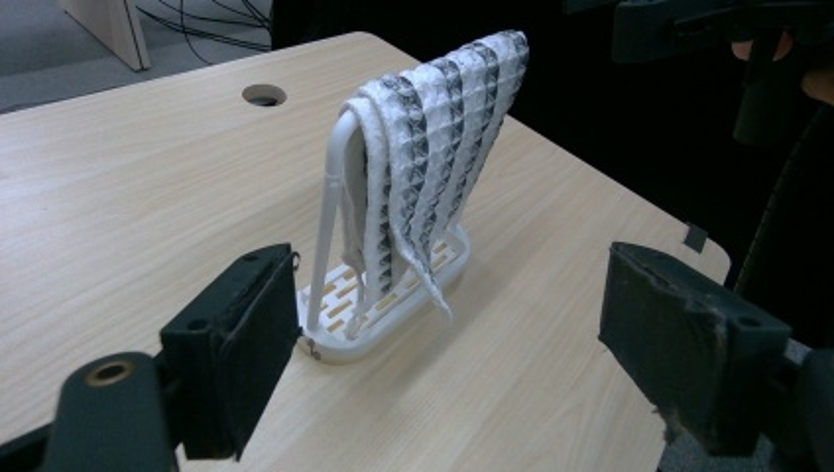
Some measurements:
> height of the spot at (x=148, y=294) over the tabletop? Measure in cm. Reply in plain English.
Measured up from the tabletop, the spot at (x=148, y=294) is at 0.0 cm.
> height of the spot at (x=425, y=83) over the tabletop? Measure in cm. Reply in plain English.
Relative to the tabletop, the height of the spot at (x=425, y=83) is 19.5 cm.
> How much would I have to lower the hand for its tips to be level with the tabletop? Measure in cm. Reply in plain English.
The tool tip's height over the tabletop is 20.0 cm.
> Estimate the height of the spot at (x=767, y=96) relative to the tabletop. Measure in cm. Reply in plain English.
The spot at (x=767, y=96) is 20.4 cm above the tabletop.
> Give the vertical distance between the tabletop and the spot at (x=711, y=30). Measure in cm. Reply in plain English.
Relative to the tabletop, the height of the spot at (x=711, y=30) is 24.3 cm.
